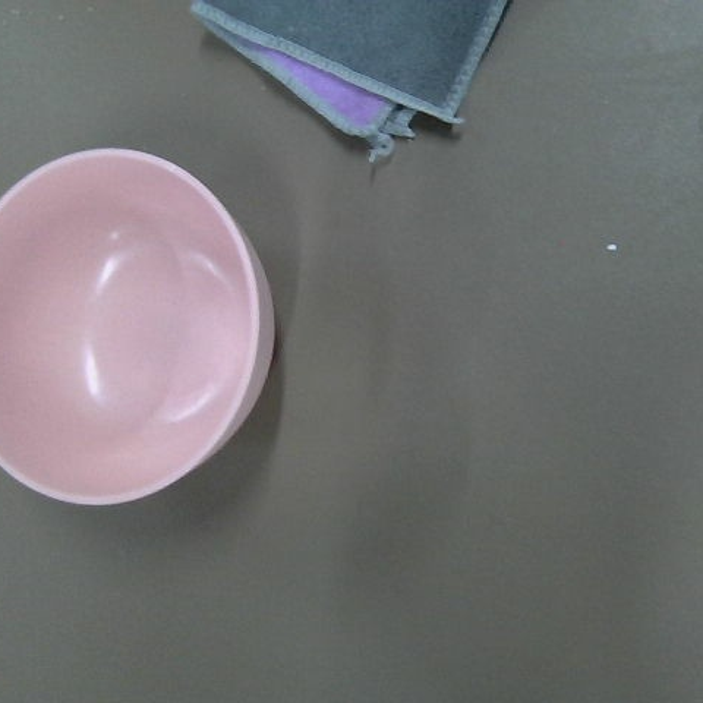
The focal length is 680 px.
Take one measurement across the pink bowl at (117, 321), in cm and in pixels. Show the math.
Physical size ≈ 13.8 cm
Opposite edges: (114, 150), (114, 501)
Size in pixels = 501 - 150 = 351 px
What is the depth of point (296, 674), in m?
0.291
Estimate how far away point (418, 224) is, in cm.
29.1
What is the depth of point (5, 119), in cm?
34.3
